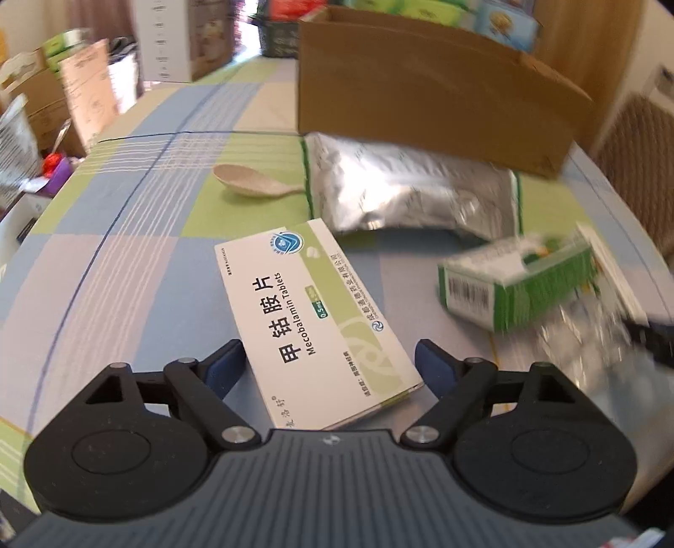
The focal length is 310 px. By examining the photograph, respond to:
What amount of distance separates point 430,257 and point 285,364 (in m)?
0.14

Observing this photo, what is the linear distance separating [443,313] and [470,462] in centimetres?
14.9

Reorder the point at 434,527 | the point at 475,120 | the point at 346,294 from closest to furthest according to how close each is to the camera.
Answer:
1. the point at 434,527
2. the point at 346,294
3. the point at 475,120

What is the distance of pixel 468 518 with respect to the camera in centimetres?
3.6

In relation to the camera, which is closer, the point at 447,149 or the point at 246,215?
the point at 246,215

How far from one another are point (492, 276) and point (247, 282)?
12.6cm

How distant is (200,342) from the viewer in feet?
0.54

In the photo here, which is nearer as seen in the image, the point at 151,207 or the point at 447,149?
the point at 151,207

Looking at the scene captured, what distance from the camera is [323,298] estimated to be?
15.2 cm

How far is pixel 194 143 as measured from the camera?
305 mm

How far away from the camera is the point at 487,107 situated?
0.27m

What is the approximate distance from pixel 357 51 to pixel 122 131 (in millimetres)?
316

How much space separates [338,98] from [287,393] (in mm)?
276

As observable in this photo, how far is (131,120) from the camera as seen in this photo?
0.34 meters

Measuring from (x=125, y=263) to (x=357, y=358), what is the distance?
6.98 inches

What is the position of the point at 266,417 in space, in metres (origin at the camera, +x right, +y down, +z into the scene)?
(-0.032, 0.074, 0.142)

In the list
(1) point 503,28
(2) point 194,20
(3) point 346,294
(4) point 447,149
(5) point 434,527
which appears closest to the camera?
(5) point 434,527

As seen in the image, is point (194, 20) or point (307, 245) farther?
point (194, 20)

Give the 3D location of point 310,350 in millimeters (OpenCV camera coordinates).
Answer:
(-9, 36, 134)

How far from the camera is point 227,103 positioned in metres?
0.37

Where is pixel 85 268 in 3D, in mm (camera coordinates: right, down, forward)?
(-188, 0, 187)

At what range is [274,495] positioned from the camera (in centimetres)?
4.3

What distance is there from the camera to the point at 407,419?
0.15 m
